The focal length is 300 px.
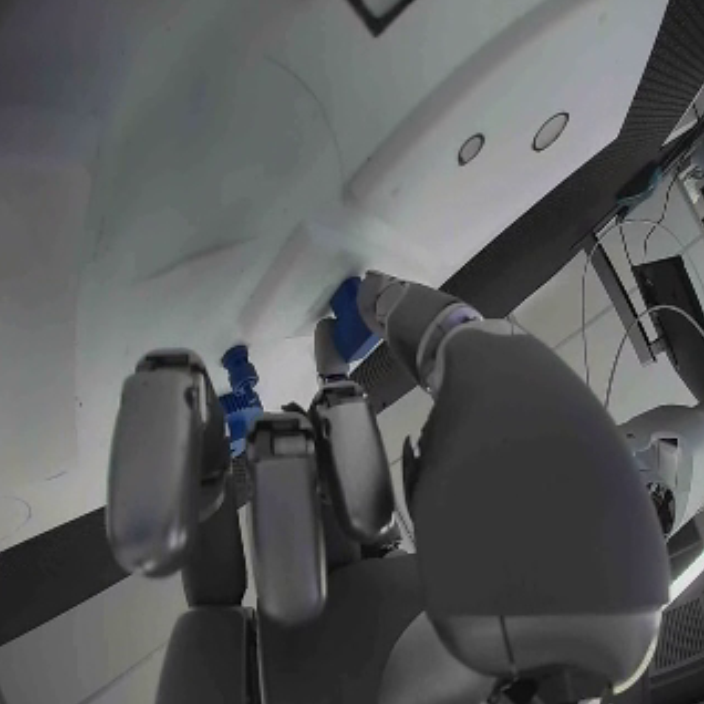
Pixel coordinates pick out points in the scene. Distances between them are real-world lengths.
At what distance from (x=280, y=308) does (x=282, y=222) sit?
42mm

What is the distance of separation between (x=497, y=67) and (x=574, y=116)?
0.071 metres

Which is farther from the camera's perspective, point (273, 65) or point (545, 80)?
point (545, 80)

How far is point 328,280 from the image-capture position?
137mm

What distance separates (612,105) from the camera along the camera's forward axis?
0.103m

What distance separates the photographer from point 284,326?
14.6 centimetres

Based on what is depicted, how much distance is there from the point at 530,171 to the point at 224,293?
0.154 metres

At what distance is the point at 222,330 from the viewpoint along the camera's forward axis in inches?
4.79

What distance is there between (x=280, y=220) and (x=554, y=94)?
0.362 ft

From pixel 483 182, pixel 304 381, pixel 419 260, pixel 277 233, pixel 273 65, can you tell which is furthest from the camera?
pixel 304 381

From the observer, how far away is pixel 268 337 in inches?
5.85

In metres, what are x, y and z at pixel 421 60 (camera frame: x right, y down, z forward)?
(0.016, -0.065, 0.067)

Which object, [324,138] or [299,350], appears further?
[299,350]

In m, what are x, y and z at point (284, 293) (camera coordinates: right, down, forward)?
(-0.028, -0.019, 0.124)

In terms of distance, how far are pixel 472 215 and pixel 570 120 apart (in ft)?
0.217

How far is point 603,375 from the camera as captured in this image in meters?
1.024

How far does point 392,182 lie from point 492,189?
6.8 cm

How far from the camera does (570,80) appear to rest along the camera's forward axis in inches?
3.10

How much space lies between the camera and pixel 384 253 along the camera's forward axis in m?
0.141

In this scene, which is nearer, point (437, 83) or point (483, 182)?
point (437, 83)

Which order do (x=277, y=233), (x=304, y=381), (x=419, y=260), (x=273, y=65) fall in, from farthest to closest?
(x=304, y=381) → (x=419, y=260) → (x=277, y=233) → (x=273, y=65)

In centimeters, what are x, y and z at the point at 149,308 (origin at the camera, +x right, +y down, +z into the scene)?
(-6.5, -1.2, 8.6)

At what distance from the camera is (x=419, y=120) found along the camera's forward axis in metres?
0.082
